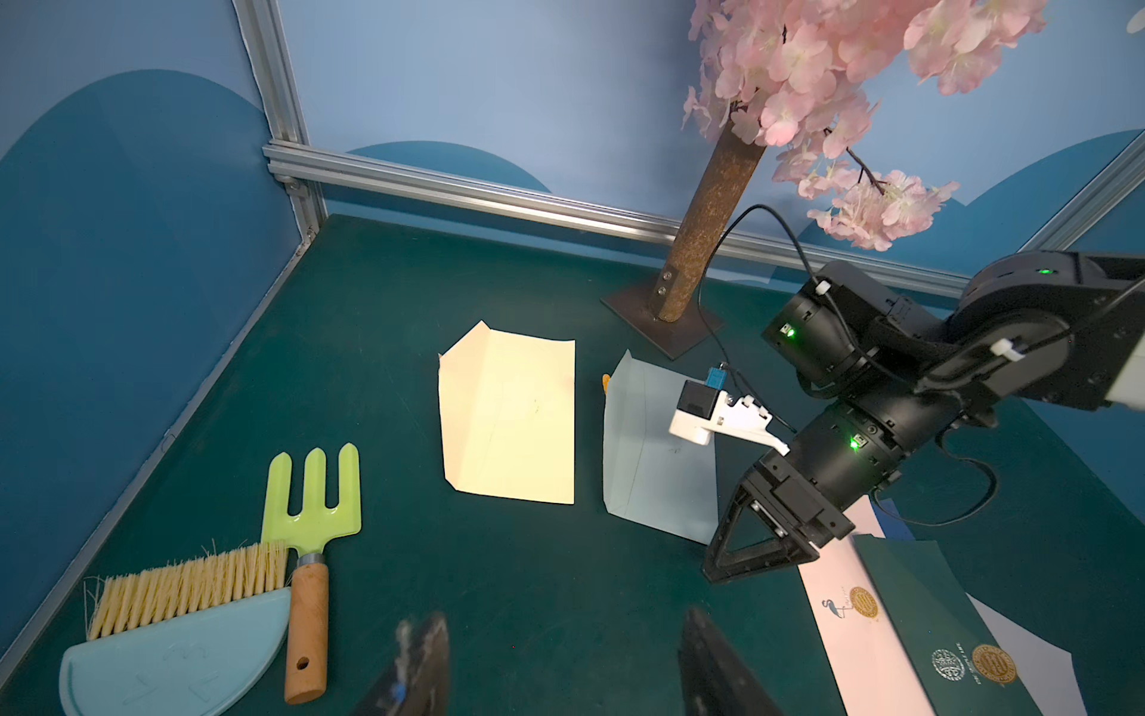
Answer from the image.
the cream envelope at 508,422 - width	14.2 centimeters
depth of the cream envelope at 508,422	41.7 centimeters
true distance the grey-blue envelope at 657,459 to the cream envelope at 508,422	16.0 centimeters
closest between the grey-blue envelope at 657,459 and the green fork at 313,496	the green fork
